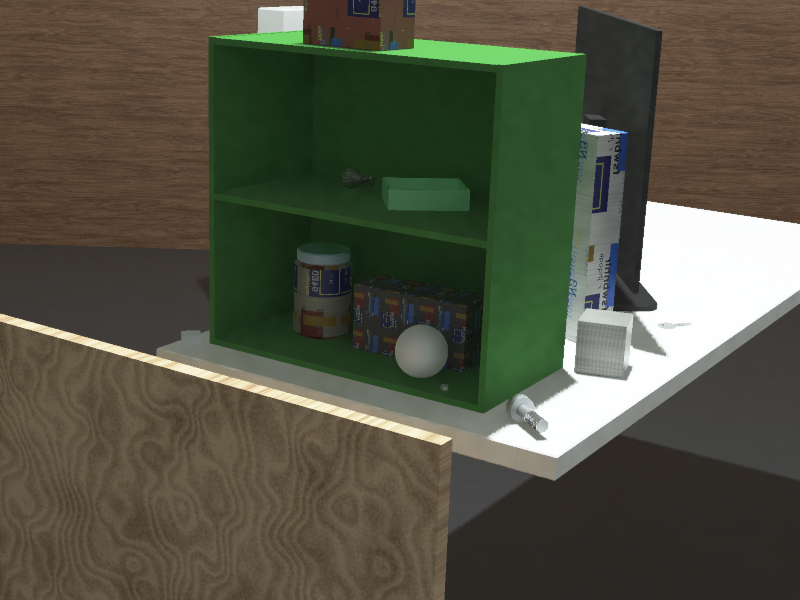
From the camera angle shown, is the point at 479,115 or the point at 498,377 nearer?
the point at 498,377

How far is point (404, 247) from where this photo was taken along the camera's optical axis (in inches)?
70.28

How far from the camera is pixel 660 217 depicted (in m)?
2.634

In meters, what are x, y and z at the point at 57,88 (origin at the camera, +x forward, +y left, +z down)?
(4.858, 1.299, -0.802)

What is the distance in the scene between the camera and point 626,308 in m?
1.953

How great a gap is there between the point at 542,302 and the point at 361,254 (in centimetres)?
33.4

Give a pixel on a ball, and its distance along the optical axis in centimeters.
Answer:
(421, 351), 156.5 centimeters

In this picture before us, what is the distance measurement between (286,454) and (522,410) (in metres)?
0.336

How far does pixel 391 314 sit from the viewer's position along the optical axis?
65.46 inches

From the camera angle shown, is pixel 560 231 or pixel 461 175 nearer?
pixel 560 231

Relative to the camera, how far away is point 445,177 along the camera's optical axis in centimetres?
172.5

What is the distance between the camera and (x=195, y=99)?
488.5 centimetres

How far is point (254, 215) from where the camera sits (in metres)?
1.750

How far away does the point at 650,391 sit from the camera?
161.3 cm

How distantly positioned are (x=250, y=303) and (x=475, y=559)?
106.0cm

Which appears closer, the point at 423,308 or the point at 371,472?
the point at 371,472

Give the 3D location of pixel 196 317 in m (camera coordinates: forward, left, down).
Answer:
(4.170, 0.663, 0.057)

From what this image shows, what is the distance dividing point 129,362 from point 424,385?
0.391 m

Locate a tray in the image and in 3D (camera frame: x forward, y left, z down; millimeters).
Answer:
(425,197), at (1608, -32, -129)
